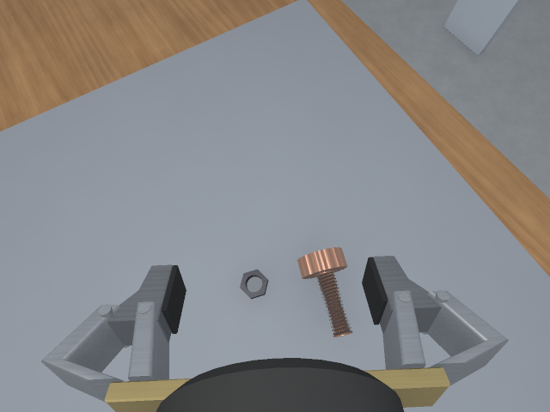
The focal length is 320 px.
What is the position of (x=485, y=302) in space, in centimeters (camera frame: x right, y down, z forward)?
(13.3, 6.1, 20.0)

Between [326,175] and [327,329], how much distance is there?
106 mm

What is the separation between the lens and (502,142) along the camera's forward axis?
1.152 meters

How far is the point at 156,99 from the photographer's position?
0.263m

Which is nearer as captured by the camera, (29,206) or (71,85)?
(29,206)

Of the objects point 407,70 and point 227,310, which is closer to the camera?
point 227,310

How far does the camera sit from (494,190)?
226 mm

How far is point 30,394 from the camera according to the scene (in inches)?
7.48

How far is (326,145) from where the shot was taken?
0.243 metres

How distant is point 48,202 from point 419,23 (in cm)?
159.1

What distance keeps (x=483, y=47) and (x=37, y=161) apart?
1.546m

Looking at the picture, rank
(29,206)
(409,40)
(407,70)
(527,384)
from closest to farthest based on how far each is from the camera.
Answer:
(527,384) < (29,206) < (407,70) < (409,40)

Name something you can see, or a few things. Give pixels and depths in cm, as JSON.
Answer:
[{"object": "bolt", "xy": [325, 272], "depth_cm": 19.0}, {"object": "nut", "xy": [245, 281], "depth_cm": 20.1}]

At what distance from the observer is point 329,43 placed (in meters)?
0.279

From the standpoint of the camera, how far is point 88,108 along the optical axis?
0.861ft

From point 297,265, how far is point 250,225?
0.043 m

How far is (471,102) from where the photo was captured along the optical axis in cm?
121.7

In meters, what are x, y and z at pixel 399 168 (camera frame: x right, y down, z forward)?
(0.092, -0.028, 0.234)
